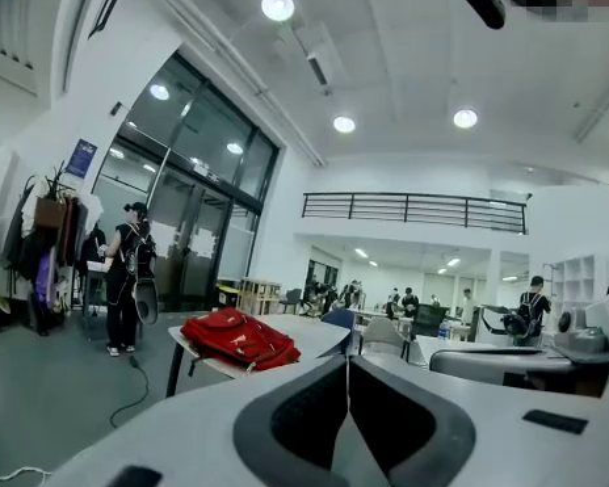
**Can you see whether the spot at pixel <163, 319> or the backpack at <238, 338> is farther from the camera? Tell me briefly.**
My answer is the spot at pixel <163, 319>.

**What's the difference between how far the spot at pixel <311, 185> is and how far the spot at pixel <221, 263> is from the camera? Tell me briefly.**
by 5.7ft

**Which is farther from the spot the photo was taken from, the spot at pixel <492, 292> or the spot at pixel <473, 196>? Tell me briefly.**
That would be the spot at pixel <473, 196>.

**Camera-to-spot at pixel <378, 122> range? Tell me briefly.**
Roughly 13.0ft from the viewpoint.

**Work out how far the backpack at <238, 338> is from the spot at pixel <221, 263>. Tell me briefly.**
11.6ft

**camera to the spot at pixel <231, 255> distance pls
Tell me briefly.**
The depth is 14.1ft.

